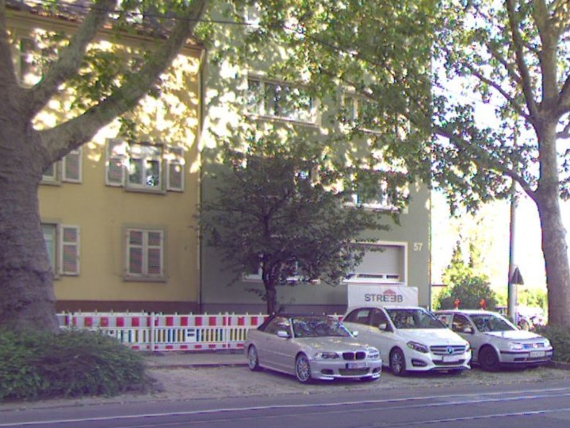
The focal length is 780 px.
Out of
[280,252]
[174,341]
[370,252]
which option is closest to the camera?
[174,341]

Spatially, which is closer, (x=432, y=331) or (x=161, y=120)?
(x=432, y=331)

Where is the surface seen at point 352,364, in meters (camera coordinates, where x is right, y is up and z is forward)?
(1.38, -2.93, 15.67)

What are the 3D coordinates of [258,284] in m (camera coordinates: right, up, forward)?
(-0.92, -2.53, 29.13)

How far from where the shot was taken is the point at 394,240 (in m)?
32.2

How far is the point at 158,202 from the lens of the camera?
28.4 m

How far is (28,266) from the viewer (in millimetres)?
14848

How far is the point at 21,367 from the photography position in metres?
13.4

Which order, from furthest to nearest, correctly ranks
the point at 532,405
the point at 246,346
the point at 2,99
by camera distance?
the point at 246,346
the point at 2,99
the point at 532,405

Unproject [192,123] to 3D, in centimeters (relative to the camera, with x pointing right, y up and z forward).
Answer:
(-321, 306, 2920)

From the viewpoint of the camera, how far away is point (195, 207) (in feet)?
94.7

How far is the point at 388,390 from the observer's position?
509 inches

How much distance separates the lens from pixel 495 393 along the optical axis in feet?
38.6

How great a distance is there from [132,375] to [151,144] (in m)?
15.6

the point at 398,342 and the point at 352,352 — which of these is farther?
the point at 398,342

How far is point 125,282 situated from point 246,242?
5473mm

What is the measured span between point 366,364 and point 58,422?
25.4ft

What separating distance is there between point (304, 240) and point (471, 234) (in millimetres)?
41426

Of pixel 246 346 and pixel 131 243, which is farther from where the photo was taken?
pixel 131 243

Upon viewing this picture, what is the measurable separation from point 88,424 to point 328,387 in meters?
6.03

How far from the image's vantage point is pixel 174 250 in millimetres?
28463

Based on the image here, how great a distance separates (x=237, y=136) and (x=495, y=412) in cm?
2072

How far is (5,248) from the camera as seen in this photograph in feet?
48.6
